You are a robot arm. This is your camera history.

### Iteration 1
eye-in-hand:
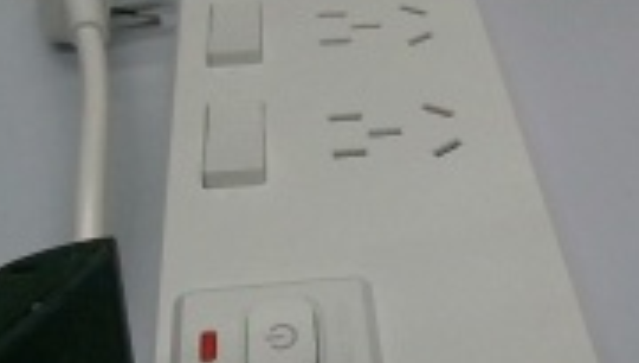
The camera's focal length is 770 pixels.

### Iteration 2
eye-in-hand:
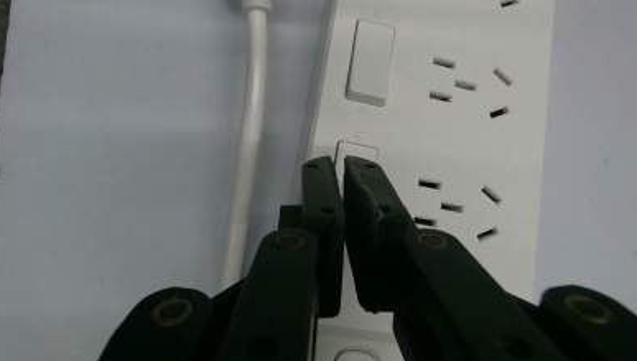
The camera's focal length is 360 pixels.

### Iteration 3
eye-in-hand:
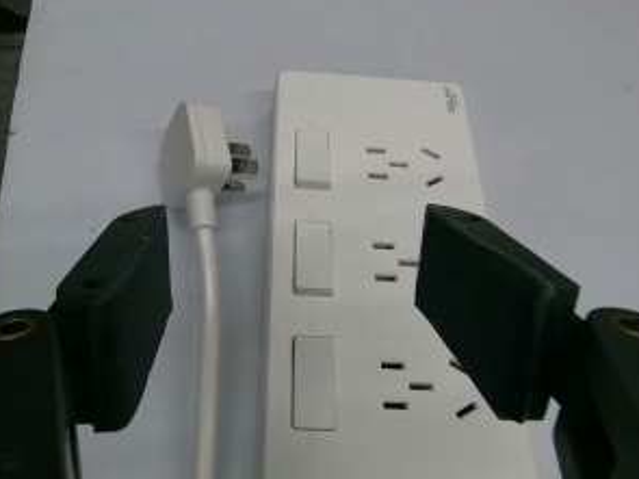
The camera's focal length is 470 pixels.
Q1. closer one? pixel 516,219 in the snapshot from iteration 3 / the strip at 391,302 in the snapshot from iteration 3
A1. The strip at 391,302 in the snapshot from iteration 3

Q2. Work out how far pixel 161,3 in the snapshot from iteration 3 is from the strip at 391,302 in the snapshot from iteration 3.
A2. 8.0 in

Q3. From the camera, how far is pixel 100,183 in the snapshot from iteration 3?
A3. 7.7 in

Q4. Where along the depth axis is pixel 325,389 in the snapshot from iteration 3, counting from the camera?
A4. 5.9 in

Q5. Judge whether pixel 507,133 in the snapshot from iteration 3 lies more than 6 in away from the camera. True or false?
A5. True

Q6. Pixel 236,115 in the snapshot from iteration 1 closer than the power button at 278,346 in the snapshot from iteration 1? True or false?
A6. False

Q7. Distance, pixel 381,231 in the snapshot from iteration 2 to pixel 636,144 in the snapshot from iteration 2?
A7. 6.5 in

